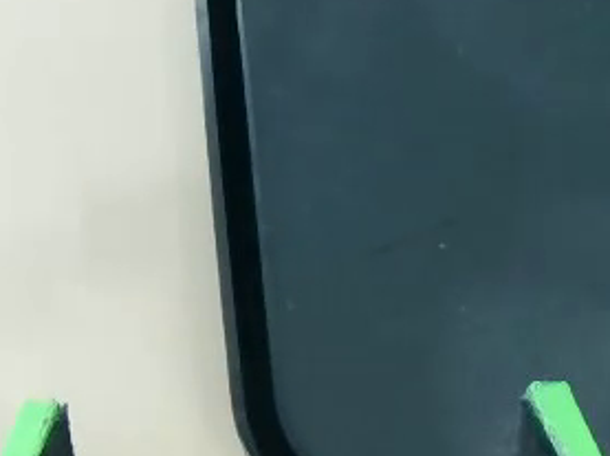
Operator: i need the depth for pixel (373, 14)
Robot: 304 mm
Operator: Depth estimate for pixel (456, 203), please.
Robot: 291 mm
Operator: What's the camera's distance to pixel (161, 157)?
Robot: 302 mm
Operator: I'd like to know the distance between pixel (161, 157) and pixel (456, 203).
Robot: 113 mm
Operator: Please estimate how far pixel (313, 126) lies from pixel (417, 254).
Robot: 61 mm
